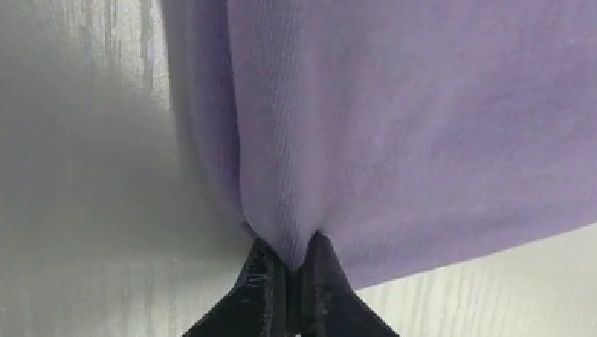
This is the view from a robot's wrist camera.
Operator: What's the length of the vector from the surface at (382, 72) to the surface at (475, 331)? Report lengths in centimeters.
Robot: 11.2 cm
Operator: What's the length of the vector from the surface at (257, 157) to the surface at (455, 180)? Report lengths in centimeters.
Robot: 5.9 cm
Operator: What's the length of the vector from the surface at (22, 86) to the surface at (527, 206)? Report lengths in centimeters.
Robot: 13.7 cm
